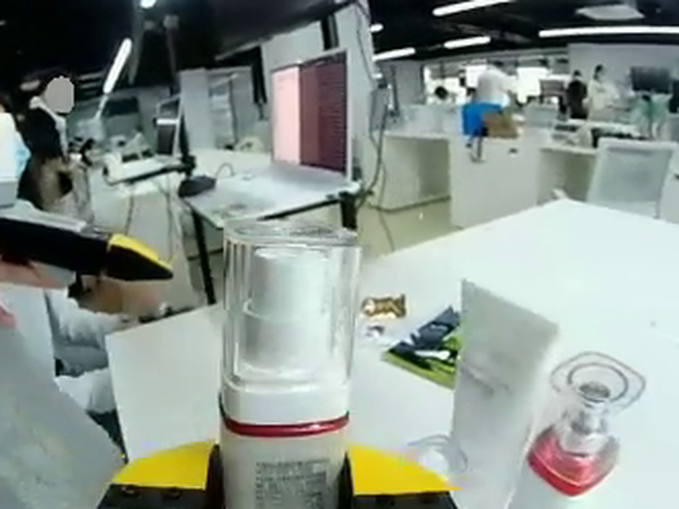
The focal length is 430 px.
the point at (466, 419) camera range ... 0.206m.
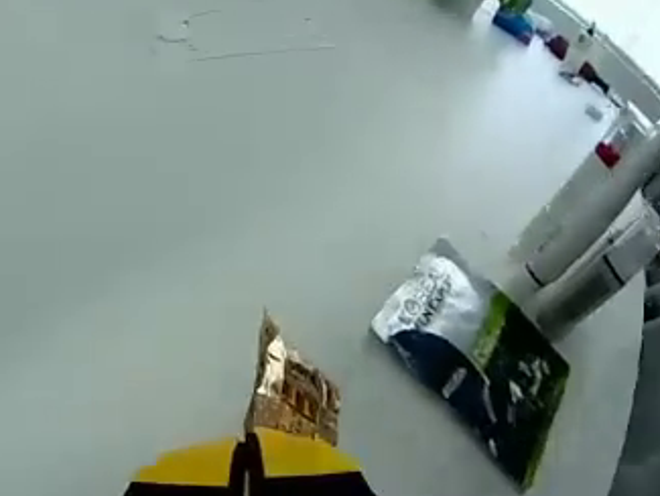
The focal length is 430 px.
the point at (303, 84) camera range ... 0.404m.
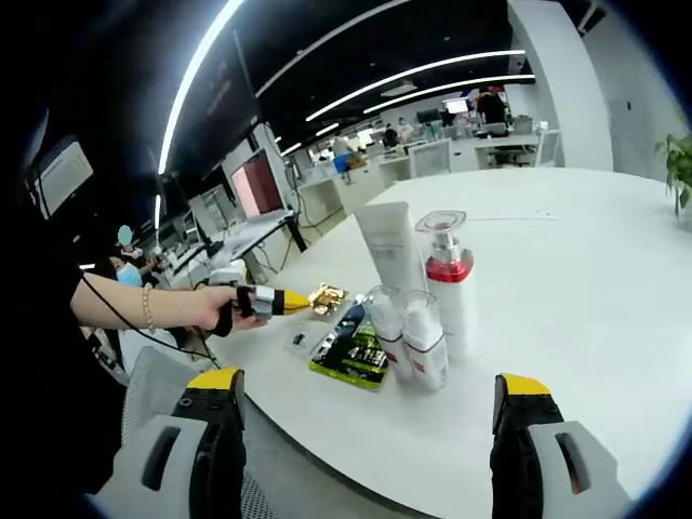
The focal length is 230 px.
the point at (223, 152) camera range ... 0.616m.
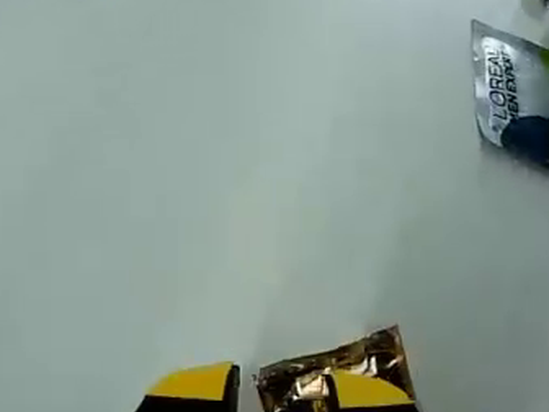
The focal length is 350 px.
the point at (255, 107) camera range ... 0.183m.
